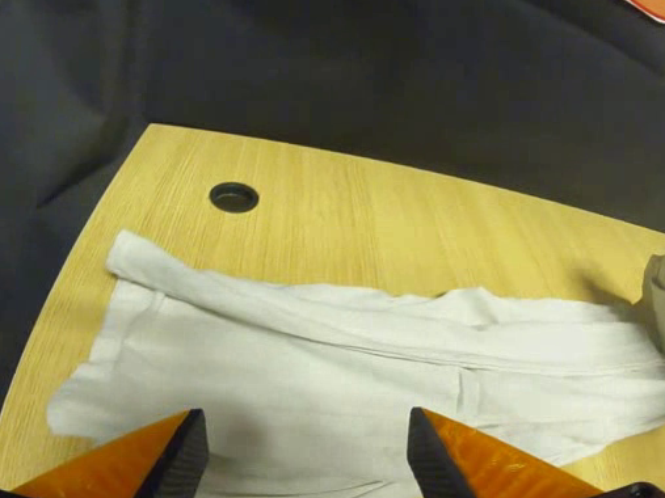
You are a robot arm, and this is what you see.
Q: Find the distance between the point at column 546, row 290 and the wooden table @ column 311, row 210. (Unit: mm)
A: 317 millimeters
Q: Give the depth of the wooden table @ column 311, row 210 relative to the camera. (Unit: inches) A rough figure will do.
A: I'd say 19 inches.
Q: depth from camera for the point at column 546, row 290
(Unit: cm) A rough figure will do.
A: 48 centimeters, roughly.
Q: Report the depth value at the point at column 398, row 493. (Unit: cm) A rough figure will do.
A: Somewhere near 26 centimeters.
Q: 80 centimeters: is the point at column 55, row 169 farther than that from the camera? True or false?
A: false
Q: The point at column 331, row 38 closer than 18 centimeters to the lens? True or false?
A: false
